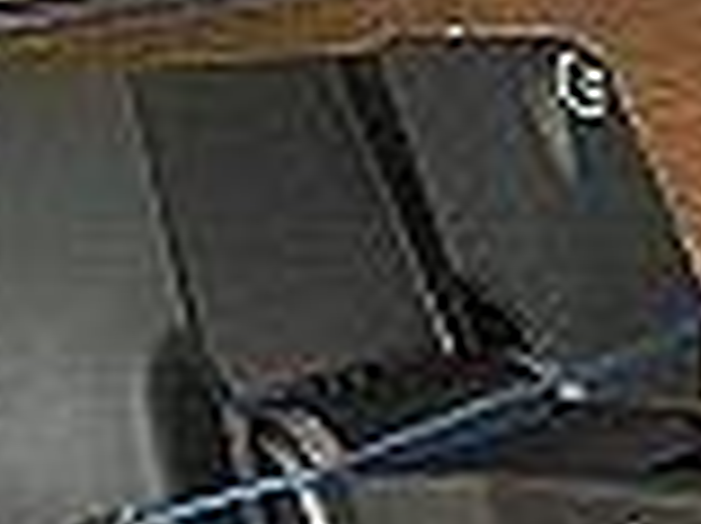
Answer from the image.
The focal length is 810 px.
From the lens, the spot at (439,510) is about 0.341 meters away.
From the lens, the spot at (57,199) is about 0.444 meters away.
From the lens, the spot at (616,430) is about 0.373 meters away.
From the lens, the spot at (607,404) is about 0.413 meters away.
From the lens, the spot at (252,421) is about 0.413 meters away.
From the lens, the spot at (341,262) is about 0.551 meters away.
